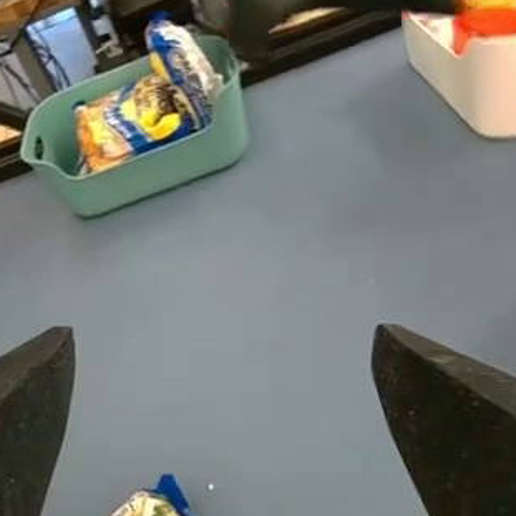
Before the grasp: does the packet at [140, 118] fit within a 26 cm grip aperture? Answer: Yes
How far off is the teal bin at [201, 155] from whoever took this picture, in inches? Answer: Approximately 18.8 in
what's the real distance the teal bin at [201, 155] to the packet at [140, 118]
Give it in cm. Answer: Approximately 6.2 cm
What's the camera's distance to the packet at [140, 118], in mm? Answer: Approximately 473 mm
